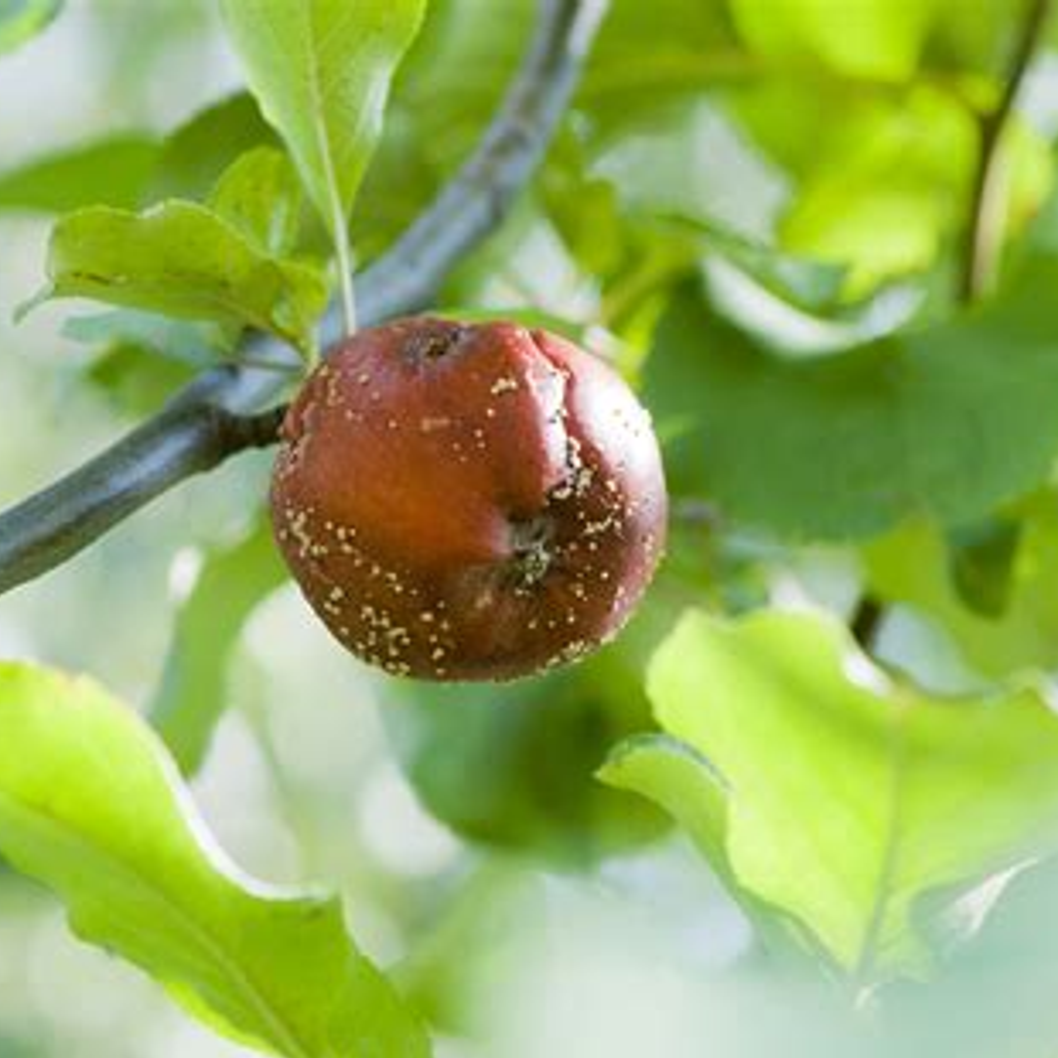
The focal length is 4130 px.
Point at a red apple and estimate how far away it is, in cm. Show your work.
Location: (469, 499)
Endpoints: (281, 455), (663, 540)
Apparent span = sqrt((663 - 281)^2 + (540 - 455)^2) = 391 px
Real span: about 5.4 cm
Distance from the camera = focal length * real span / apparent span = 4130 * 5.4 / 391 = 57.0 cm
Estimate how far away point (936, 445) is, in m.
0.76
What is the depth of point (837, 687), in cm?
54.4
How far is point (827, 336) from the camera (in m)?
0.80
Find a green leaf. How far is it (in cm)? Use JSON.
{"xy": [875, 783], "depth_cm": 54.5}
